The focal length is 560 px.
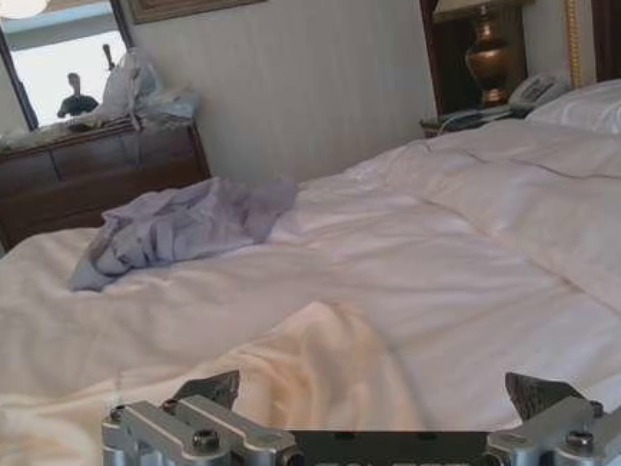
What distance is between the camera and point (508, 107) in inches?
89.56

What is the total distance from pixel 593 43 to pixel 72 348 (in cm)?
211.3

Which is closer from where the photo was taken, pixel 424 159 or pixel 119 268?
pixel 119 268

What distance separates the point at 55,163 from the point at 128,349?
99.13 inches

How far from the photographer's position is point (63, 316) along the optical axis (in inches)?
38.37

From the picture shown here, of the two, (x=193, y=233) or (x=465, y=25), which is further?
(x=465, y=25)

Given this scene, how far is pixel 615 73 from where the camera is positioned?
76.94 inches

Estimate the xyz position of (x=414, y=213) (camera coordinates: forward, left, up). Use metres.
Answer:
(1.056, -0.197, 0.036)

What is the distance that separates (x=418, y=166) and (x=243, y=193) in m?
0.435

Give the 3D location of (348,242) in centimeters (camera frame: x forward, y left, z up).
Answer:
(100.2, -6.9, -1.7)

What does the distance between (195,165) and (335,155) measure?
1012mm

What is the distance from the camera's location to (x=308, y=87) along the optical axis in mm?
3611

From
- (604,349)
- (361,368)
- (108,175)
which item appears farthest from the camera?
(108,175)

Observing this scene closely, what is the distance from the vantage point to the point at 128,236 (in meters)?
1.166

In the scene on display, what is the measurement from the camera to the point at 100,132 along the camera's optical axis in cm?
300.8

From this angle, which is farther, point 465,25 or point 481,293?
point 465,25

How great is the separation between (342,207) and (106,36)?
101.64 inches

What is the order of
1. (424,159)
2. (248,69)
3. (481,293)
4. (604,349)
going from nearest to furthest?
(604,349) < (481,293) < (424,159) < (248,69)

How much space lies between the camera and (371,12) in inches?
140.50

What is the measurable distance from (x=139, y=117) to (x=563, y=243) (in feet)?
8.825

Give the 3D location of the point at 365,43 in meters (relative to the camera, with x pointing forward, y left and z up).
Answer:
(3.608, -0.356, 1.210)

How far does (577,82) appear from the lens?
2.225m

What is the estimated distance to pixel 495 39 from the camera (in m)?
2.405
